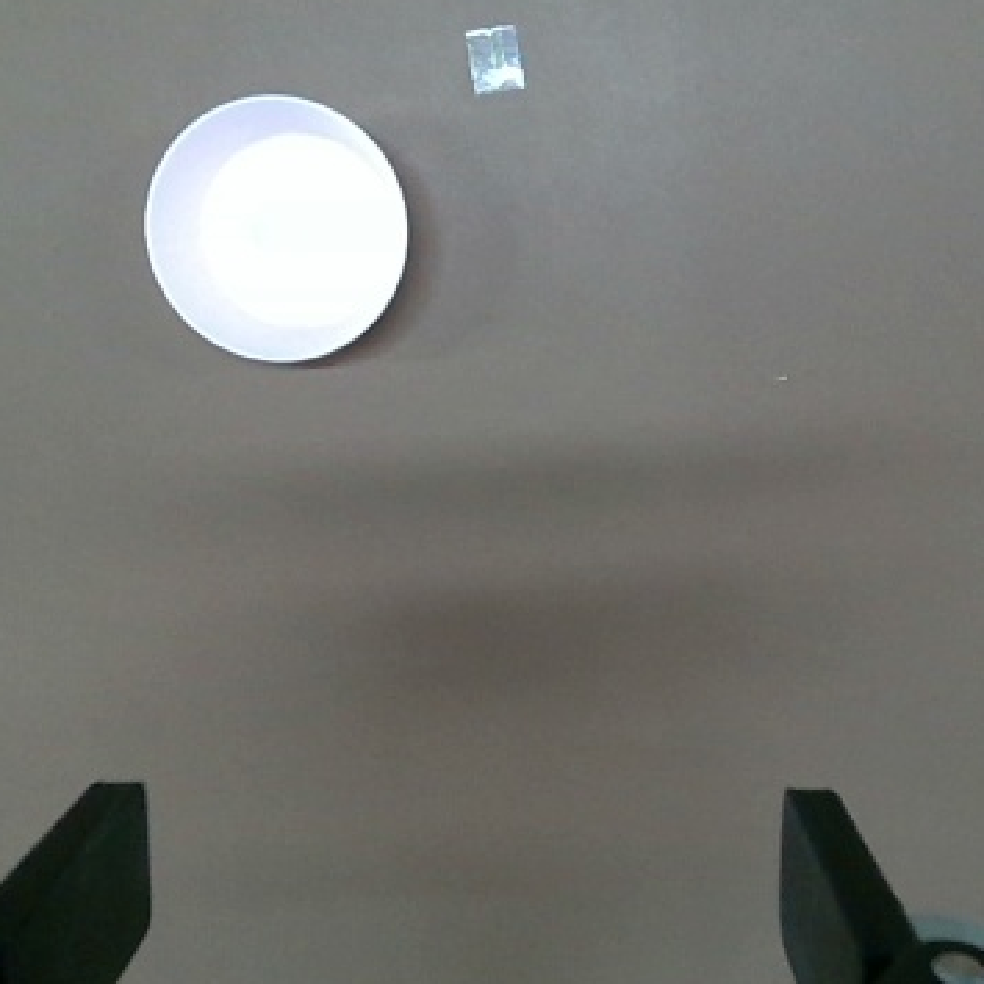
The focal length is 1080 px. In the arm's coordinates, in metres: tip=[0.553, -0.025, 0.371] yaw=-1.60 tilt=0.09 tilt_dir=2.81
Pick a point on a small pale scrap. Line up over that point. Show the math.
Small pale scrap: at (497, 59)
Where the gripper would land: (538, 394)
Error right in the picture ~ -0.017 m
Error up in the picture ~ 0.162 m
Picture right, in the arm's axes = (cos(yaw), sin(yaw)) = (cos(-1.60), sin(-1.60)) = (-0.029, -1.000)
Picture up, in the arm's axes = (-sin(yaw), cos(yaw)) = (1.000, -0.029)
Move = error right * picture right + error up * picture up = -0.017 * (-0.029, -1.000) + 0.162 * (1.000, -0.029) = (0.162, 0.012) m
Target = tip + move = (0.553, -0.025) + (0.162, 0.012) = (0.715, -0.013) m
Length of the move = sqrt(0.162**2 + 0.012**2) = 0.162 m
Lined up before moving (within 0.02 m)? 0.162 >= 0.02, so no
